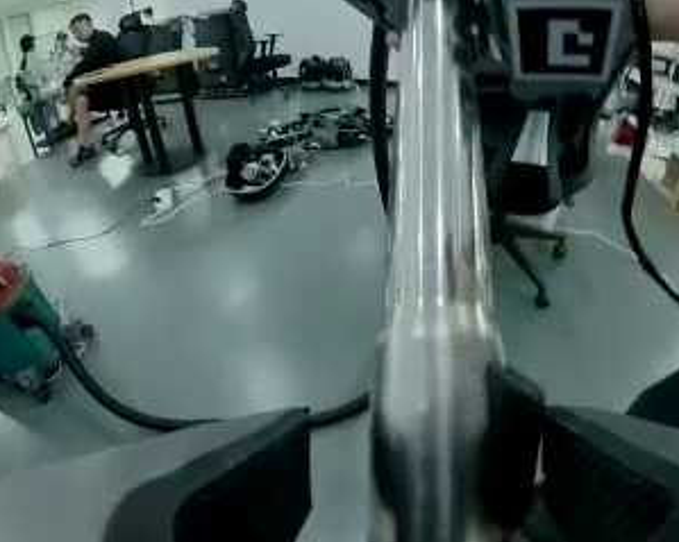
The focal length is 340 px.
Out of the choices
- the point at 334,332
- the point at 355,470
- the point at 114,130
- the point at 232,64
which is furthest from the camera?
the point at 232,64

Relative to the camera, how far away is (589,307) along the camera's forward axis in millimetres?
1114

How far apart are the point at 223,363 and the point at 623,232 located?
1979mm

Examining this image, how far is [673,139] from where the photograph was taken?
1.562 meters

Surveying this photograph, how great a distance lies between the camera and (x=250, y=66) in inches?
148.84

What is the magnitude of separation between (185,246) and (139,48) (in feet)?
8.226

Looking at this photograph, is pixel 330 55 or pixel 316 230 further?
pixel 330 55

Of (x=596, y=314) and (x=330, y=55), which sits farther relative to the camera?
(x=330, y=55)

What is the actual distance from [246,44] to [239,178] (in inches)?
106.48

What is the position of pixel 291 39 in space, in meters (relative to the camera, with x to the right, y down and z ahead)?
(-0.740, -2.934, 3.967)

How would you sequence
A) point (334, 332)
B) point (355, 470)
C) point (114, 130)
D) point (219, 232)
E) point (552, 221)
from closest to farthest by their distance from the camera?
point (355, 470), point (334, 332), point (552, 221), point (219, 232), point (114, 130)

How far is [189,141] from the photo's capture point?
2.897 m

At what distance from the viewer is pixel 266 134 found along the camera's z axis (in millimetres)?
2536

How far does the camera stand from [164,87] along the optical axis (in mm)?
4198

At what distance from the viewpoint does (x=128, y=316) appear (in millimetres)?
1364

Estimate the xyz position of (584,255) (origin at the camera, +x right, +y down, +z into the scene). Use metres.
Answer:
(1.140, -0.061, 1.346)

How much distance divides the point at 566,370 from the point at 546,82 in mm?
1092

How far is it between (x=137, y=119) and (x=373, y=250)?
2.166 metres

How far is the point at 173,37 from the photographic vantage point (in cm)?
387.4

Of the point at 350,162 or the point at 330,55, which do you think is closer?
the point at 350,162

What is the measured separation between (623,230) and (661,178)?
1.315m

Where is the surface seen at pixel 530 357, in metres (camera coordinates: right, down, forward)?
(0.613, 0.299, 1.004)

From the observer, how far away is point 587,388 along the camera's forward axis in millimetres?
874
